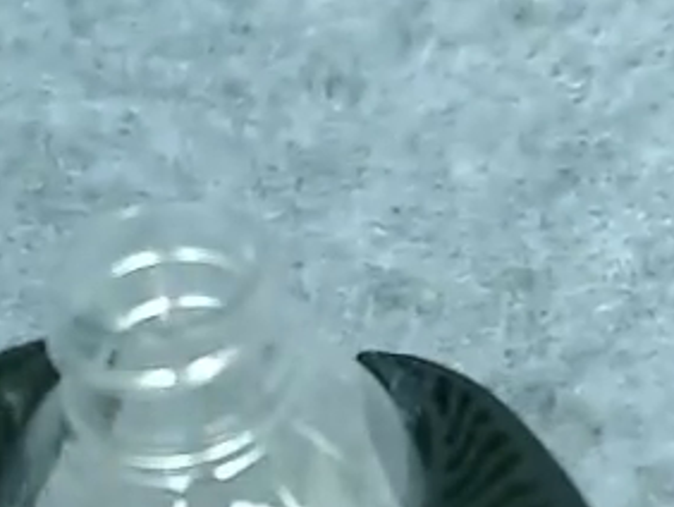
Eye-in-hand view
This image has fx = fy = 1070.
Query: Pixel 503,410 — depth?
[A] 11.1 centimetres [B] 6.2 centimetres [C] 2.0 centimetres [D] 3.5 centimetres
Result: [A] 11.1 centimetres
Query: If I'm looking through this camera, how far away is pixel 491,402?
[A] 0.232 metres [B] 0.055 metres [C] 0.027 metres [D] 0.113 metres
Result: [D] 0.113 metres
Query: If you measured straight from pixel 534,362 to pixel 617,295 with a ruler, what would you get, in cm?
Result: 1.6 centimetres
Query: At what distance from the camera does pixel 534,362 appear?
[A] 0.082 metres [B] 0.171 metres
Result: [B] 0.171 metres
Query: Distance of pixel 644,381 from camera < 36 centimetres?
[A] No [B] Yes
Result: [B] Yes
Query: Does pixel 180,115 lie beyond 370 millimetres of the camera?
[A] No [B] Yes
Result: [A] No
